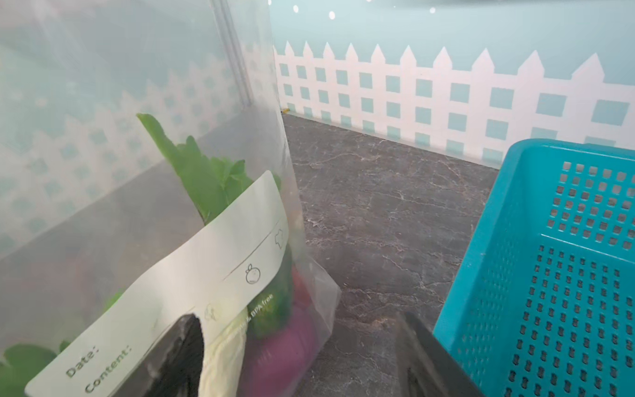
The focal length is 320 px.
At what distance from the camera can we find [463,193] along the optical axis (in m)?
0.476

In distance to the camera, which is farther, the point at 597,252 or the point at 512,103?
the point at 512,103

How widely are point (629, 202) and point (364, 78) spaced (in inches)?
16.68

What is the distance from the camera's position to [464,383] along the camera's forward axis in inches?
2.89

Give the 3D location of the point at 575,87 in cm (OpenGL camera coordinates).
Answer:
(33.6, 13.8, -41.9)

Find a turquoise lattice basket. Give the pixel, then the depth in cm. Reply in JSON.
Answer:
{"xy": [634, 301], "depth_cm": 33.5}

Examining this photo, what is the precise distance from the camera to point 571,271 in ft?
1.194

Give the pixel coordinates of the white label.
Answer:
(167, 306)

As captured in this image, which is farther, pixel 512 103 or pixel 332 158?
pixel 332 158

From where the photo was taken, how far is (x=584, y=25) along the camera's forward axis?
375 mm

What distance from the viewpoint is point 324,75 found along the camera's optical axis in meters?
0.681

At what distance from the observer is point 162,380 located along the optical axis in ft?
0.239

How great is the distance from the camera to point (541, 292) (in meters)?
0.355

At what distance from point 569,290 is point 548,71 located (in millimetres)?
263

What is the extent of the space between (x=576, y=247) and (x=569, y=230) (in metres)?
0.019

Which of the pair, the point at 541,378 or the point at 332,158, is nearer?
the point at 541,378

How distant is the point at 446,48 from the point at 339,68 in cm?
22.7

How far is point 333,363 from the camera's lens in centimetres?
34.0

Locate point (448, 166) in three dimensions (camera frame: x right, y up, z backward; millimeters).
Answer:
(210, 53, -524)
